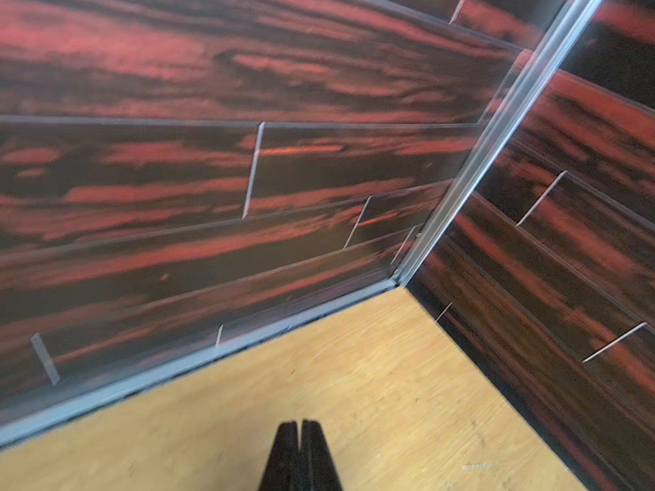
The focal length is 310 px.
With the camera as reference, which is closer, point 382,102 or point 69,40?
point 69,40

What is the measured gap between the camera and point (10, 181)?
0.641 feet

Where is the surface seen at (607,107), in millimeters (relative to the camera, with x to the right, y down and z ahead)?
(423, -198, 542)

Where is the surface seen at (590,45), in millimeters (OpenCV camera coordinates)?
(398, -287, 544)

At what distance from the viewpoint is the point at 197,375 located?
0.48m

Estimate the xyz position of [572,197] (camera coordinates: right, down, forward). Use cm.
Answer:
(41.3, -7.6, 59.2)

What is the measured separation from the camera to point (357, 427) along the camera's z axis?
0.52m

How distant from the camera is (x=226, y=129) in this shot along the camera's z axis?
27.7 centimetres

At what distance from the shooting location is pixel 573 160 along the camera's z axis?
22.93 inches

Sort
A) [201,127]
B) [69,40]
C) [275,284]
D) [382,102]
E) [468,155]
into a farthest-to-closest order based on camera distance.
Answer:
[468,155] > [275,284] > [382,102] > [201,127] > [69,40]

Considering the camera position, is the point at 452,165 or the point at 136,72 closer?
the point at 136,72

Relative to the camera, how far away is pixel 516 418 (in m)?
0.66

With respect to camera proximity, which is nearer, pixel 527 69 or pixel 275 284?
pixel 275 284

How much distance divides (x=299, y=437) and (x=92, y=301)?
313mm

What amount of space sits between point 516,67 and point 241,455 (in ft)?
2.26

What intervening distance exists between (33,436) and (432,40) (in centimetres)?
65.4

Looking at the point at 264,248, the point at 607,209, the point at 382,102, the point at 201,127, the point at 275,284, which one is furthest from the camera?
the point at 607,209

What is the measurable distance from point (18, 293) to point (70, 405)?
0.22m

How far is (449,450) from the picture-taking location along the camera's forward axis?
21.63 inches

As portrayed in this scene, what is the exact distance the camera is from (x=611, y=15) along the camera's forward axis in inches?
20.57

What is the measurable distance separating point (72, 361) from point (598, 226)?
79.5 centimetres

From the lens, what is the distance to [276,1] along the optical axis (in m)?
0.24

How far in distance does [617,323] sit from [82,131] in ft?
2.53
